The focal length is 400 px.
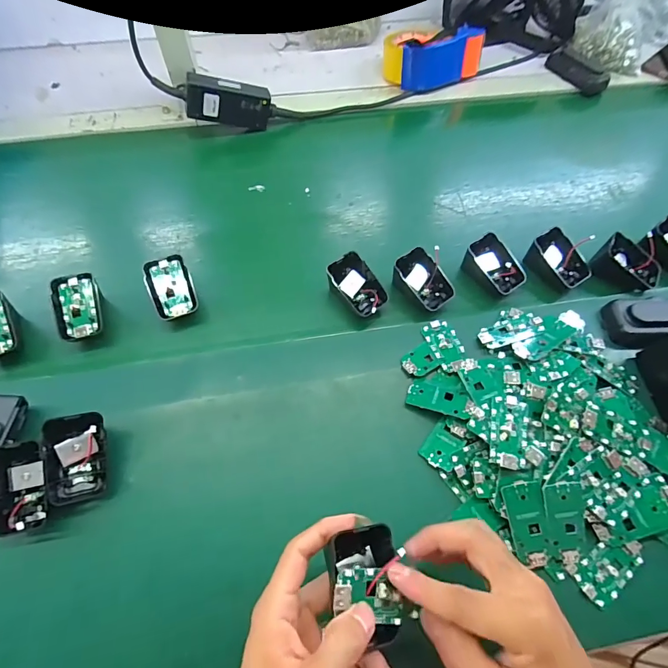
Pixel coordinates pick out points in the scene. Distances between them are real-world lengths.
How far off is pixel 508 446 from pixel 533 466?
25mm

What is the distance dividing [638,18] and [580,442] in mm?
746

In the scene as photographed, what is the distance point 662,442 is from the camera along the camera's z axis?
0.36 meters

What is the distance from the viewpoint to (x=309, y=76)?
27.77 inches

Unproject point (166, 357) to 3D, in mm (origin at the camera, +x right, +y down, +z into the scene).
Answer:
(-181, 25, 431)

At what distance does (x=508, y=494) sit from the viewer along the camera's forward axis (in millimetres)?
327

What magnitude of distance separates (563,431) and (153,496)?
0.36 metres

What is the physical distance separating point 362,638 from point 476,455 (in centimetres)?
18.1

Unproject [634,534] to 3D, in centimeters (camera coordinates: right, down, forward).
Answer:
(25.1, 16.8, 33.2)

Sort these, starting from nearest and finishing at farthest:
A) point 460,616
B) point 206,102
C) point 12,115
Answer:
point 460,616, point 206,102, point 12,115

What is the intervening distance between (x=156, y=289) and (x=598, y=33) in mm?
854

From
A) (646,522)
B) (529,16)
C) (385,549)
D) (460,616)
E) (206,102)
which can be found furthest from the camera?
(529,16)

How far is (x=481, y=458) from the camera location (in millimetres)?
351

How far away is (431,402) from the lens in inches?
14.83

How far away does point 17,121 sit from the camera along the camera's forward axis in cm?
61.2

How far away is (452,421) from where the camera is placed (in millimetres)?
369

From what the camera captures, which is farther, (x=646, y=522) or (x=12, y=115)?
(x=12, y=115)

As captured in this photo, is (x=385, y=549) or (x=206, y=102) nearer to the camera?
(x=385, y=549)

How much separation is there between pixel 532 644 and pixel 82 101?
2.906ft

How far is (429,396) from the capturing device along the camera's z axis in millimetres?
381

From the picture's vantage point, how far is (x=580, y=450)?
0.35m

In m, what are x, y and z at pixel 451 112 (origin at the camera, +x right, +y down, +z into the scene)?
(0.208, -0.390, 0.701)

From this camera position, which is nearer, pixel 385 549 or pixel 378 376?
pixel 385 549
